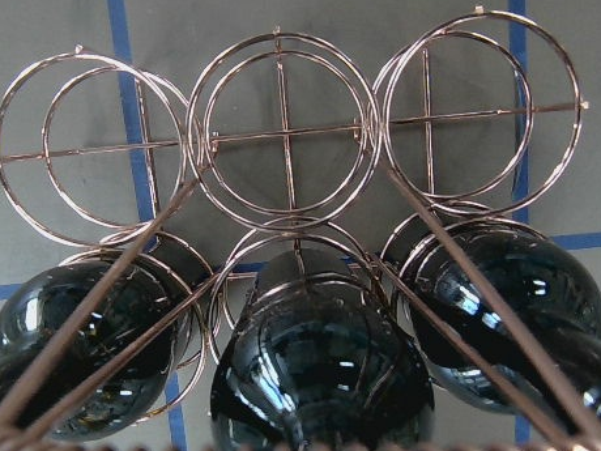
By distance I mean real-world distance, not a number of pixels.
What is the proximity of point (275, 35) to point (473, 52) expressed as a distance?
0.398 ft

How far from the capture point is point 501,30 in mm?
372

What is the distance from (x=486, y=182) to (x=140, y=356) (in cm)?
25.2

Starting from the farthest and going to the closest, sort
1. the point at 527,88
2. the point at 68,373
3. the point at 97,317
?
1. the point at 527,88
2. the point at 97,317
3. the point at 68,373

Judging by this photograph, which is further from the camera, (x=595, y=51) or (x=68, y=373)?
(x=595, y=51)

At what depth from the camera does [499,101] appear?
380 mm

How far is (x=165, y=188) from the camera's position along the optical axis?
38.8cm

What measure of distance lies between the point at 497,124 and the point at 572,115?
46 mm

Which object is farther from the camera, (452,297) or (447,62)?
(447,62)

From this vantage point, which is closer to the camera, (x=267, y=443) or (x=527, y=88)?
(x=267, y=443)

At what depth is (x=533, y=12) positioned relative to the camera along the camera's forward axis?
36.9 cm

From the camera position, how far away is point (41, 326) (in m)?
0.222

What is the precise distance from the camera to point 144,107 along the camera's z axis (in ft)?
1.240

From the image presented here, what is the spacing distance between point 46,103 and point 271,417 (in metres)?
0.300

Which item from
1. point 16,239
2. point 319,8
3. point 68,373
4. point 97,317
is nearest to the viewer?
point 68,373

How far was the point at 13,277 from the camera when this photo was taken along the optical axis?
0.399m

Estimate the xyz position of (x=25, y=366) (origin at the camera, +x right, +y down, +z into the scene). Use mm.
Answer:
(-82, 42, 177)

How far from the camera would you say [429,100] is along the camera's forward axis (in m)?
0.377

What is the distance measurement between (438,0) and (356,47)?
55mm

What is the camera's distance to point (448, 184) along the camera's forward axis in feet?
1.273

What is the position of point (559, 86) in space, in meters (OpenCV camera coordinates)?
(0.159, -0.085, 0.377)

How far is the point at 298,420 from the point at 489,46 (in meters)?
0.300

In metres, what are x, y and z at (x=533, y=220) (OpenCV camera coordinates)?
(0.150, -0.003, 0.391)
